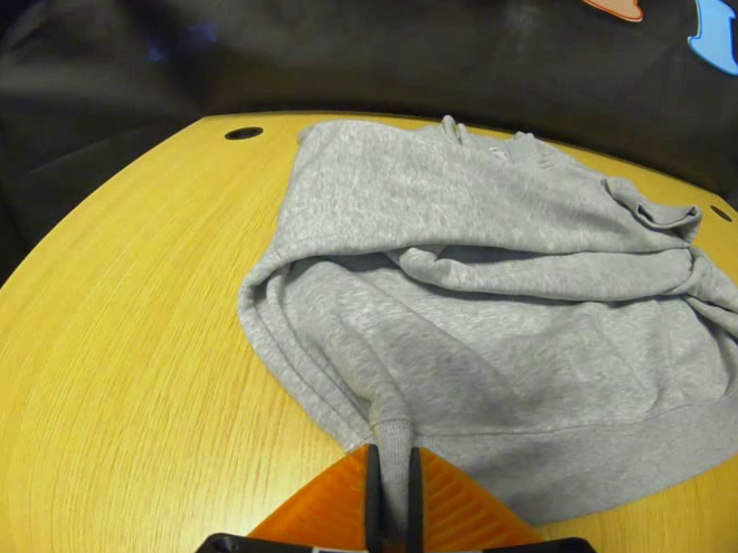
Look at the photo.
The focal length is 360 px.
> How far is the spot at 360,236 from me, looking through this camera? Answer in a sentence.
It's 21.5 cm away.
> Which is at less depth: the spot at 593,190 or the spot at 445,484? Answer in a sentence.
The spot at 445,484 is nearer.
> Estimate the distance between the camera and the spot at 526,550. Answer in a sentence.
Its depth is about 5.5 cm.
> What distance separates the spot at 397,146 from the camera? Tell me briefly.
25.8 cm, roughly.
